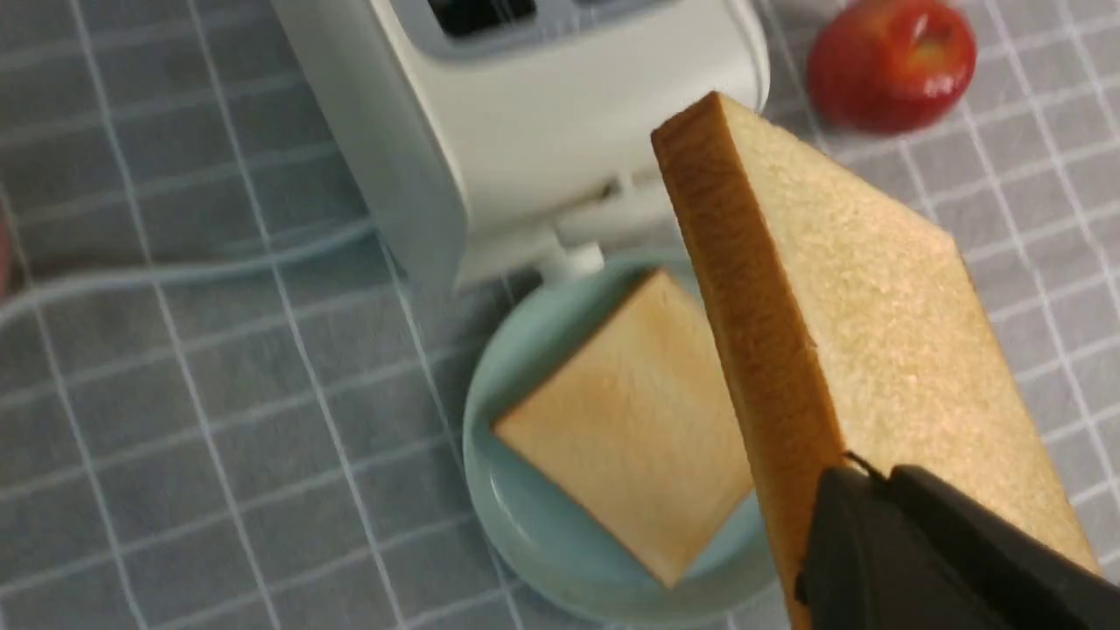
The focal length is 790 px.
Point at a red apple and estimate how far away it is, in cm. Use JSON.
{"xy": [891, 64], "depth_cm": 38.7}
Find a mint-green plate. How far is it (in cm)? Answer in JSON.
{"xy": [524, 534], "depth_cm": 37.7}
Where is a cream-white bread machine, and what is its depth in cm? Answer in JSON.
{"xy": [524, 131], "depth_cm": 23.4}
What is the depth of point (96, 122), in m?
0.348
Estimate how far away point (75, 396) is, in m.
0.331
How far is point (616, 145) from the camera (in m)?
0.249
